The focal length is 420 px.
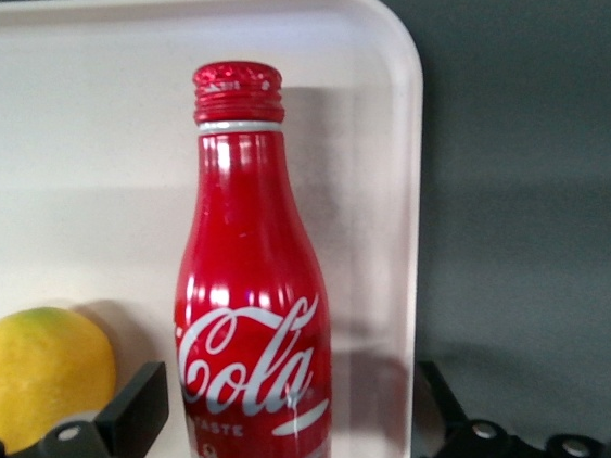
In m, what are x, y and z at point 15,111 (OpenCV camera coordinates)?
(-0.122, -0.050, 0.177)

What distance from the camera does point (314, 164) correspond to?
0.164m

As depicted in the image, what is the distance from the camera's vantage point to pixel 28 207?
0.182 m

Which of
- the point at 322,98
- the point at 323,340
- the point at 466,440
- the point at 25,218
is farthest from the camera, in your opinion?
the point at 25,218

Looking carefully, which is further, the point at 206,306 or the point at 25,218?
the point at 25,218

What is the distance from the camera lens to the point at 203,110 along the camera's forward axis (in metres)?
0.126

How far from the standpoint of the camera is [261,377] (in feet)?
0.404

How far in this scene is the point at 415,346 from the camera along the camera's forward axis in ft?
0.559

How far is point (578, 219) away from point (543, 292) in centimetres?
3.1

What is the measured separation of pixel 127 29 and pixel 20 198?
3.40 inches

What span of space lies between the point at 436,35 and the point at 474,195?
6.2 centimetres

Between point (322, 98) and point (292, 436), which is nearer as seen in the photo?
point (292, 436)

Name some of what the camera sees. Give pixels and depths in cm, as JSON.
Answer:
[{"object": "bottle", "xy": [247, 325], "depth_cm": 12.2}, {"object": "tray", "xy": [91, 128], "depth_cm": 17.4}]

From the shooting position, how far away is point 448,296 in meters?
0.166

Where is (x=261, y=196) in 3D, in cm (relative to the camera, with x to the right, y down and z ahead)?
(-1.3, -1.0, 12.6)

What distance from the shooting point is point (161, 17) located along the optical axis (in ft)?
0.529

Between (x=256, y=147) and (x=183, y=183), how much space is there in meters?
0.059

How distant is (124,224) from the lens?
0.178 m
